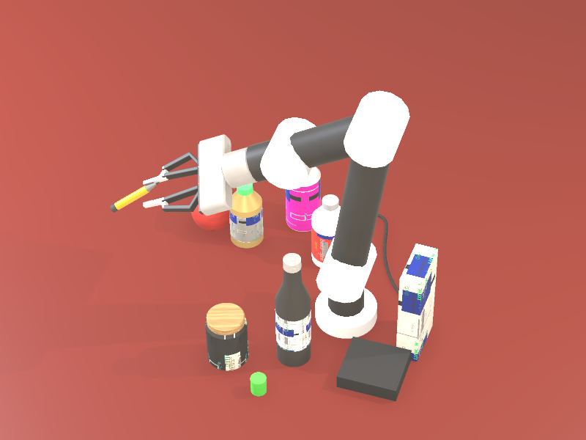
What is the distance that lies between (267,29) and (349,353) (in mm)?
996

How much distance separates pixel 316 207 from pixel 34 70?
2.577ft

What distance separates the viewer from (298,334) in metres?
2.508

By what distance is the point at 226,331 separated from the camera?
248.9 cm

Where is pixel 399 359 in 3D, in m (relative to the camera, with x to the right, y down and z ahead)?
(0.182, 0.238, 2.536)

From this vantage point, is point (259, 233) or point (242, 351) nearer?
point (242, 351)

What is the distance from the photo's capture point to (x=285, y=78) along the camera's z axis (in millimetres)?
3159

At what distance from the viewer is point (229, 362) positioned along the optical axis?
2539 millimetres

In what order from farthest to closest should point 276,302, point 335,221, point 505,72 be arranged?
point 505,72
point 335,221
point 276,302

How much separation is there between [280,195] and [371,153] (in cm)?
59.7

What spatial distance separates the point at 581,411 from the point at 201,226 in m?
0.784

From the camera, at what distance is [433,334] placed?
261.6 cm

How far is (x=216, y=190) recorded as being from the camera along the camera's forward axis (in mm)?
2512

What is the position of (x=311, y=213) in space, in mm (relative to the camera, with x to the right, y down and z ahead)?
(35, -12, 2779)

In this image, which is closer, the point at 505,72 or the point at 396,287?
the point at 396,287

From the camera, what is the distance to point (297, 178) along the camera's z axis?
246.2 centimetres

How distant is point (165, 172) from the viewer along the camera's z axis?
2.591 meters
